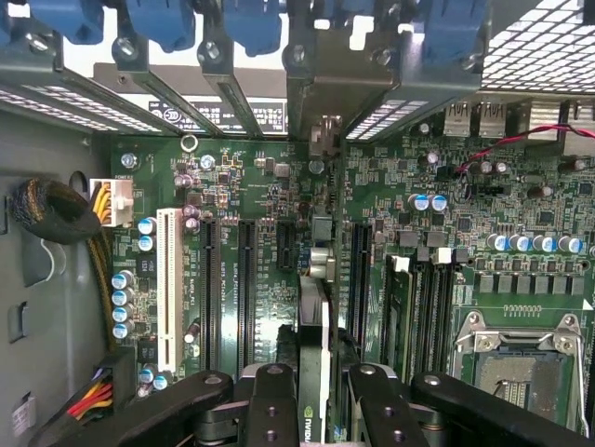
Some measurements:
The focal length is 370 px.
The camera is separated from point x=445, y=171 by 7.5 inches.
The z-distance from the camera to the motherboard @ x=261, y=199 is 7.8 inches.
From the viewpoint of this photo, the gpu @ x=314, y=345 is 5.2 inches away.
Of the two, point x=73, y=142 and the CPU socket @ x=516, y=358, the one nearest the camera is point x=73, y=142.
